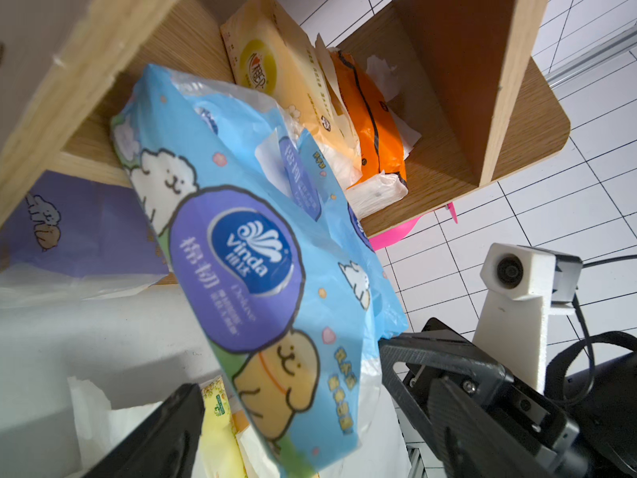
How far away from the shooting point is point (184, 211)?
82 mm

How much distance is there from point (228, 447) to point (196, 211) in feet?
0.708

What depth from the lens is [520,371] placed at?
0.163 meters

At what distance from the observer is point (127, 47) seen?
0.206 ft

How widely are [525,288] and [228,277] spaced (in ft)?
0.538

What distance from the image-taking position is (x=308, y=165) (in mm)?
140

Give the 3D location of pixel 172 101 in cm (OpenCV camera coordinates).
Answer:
(-4.8, -4.2, 8.5)

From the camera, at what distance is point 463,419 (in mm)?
75

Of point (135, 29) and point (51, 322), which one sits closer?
point (135, 29)

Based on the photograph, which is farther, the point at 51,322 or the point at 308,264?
the point at 51,322

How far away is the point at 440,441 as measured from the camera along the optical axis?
8.6 cm

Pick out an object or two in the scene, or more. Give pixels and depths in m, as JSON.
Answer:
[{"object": "blue tissue box", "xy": [256, 269], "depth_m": 0.082}]

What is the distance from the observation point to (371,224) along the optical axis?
354mm

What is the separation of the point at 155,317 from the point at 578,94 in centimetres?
99.7

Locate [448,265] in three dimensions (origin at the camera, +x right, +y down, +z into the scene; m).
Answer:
(0.366, 0.071, 0.775)

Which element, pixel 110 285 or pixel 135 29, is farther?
pixel 110 285

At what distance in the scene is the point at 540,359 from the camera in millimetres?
155

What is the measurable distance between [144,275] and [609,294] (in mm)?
879
